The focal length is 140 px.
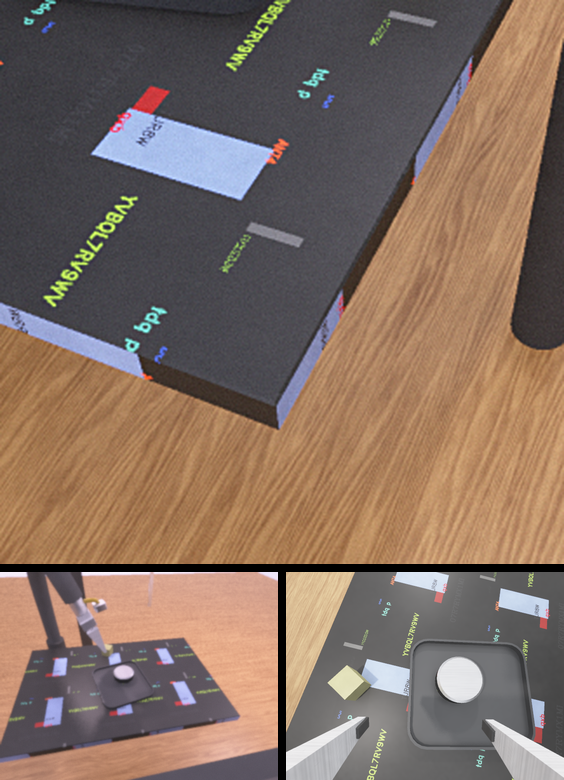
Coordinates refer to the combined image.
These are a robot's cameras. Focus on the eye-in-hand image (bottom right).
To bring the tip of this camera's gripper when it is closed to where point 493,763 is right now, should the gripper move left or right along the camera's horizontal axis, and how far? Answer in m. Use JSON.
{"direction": "right", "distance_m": 0.126}

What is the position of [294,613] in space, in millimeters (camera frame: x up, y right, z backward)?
(488, -1019, -1111)

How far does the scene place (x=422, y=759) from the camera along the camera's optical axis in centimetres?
25.4

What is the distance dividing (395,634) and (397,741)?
0.212 m

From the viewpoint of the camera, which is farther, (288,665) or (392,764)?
(288,665)

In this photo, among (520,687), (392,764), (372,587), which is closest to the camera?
(392,764)

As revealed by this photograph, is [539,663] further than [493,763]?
Yes

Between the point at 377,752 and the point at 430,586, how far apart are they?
370mm

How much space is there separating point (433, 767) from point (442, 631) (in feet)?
0.880

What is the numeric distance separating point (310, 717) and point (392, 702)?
0.149 meters

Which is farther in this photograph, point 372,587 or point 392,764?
point 372,587

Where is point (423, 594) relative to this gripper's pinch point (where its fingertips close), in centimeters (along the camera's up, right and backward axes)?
(23.2, -0.5, -19.6)

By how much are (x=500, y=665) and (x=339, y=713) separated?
0.331 meters

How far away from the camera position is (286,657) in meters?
1.035

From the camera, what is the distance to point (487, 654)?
302 millimetres

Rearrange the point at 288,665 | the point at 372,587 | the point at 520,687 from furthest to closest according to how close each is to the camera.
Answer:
the point at 288,665
the point at 372,587
the point at 520,687

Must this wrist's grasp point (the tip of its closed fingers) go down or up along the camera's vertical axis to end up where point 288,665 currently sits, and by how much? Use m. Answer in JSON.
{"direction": "up", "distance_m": 0.124}

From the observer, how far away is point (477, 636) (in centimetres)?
31.4

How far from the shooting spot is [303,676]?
101.4 cm

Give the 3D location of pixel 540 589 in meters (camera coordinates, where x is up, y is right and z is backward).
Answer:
(0.216, 0.286, -0.352)

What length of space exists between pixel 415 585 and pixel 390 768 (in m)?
0.383

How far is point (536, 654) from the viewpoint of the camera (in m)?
0.312

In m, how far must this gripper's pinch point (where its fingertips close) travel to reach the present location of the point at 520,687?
0.253

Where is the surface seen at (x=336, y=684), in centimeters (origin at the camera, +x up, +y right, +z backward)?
(-1.4, -14.5, -23.3)

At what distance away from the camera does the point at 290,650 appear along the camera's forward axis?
3.436 ft

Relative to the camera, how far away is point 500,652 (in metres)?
0.305

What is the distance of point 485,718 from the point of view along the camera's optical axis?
0.273 metres
